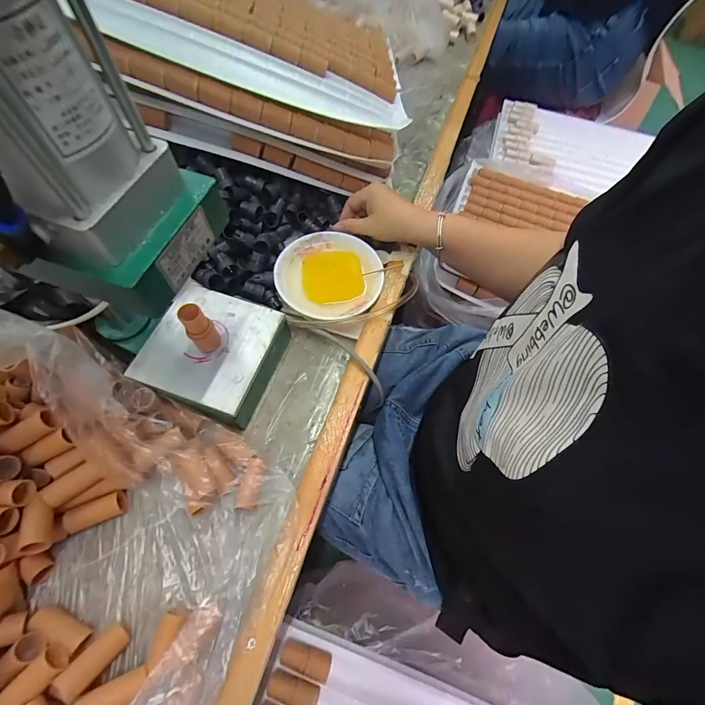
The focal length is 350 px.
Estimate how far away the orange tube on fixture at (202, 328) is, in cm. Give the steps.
Edge pixels: (186, 303), (213, 352)
Physical size ≈ 5.4 cm
Size in pixels = √((213 − 186)² + (352 − 303)²) = 56 px
Distance = focal length × physical size / size in pixels = 350 × 5.4 / 56 = 33.8 cm
